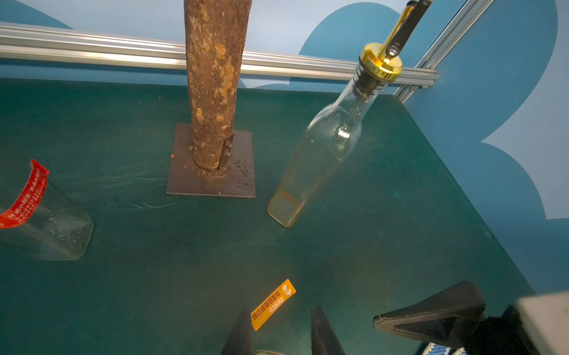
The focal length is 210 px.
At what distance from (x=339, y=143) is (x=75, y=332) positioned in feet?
1.12

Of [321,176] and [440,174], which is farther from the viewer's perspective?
[440,174]

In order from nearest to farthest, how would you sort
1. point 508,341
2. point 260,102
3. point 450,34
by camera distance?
1. point 508,341
2. point 260,102
3. point 450,34

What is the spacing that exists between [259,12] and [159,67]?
20.9cm

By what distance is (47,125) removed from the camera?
322mm

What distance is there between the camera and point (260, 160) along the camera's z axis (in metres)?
0.41

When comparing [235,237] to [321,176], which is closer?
[321,176]

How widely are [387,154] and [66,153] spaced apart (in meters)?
0.62

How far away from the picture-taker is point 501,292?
0.44m

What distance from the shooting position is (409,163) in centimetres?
54.7

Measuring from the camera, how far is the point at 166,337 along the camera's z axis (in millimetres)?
241

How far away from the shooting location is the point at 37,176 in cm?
18.0

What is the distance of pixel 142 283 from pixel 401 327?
29.3 cm

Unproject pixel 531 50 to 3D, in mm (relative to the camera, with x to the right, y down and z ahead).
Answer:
(515, -248, 475)

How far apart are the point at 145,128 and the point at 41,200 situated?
207 millimetres

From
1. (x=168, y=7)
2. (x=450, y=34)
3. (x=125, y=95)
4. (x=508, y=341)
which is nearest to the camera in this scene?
(x=508, y=341)

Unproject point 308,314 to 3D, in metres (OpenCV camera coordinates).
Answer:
(0.036, 0.188, 0.302)

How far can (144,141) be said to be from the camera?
35.7cm

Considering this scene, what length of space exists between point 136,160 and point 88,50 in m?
0.17

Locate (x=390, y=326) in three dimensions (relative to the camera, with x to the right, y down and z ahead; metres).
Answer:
(0.089, 0.117, 0.174)

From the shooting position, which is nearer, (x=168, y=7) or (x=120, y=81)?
(x=168, y=7)

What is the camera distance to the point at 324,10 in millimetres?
458

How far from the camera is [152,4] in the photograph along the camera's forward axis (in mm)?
356
